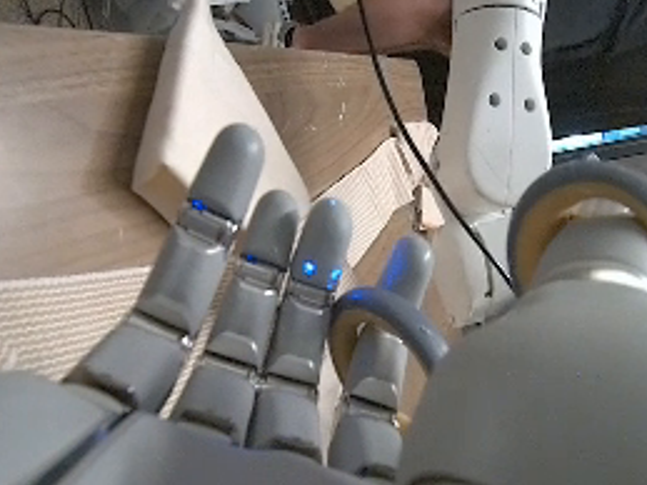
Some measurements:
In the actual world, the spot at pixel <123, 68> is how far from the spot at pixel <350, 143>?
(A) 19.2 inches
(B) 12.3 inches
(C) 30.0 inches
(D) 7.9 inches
(B) 12.3 inches
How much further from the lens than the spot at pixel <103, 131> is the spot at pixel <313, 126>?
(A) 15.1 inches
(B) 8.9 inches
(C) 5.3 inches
(B) 8.9 inches
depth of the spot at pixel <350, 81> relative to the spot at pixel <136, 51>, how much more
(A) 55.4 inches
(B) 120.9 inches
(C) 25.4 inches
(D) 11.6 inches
(D) 11.6 inches
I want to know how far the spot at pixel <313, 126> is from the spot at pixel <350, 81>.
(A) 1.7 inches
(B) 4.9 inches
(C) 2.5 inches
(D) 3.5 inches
(B) 4.9 inches
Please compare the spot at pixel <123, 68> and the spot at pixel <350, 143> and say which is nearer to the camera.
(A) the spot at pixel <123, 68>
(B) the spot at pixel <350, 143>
(A) the spot at pixel <123, 68>
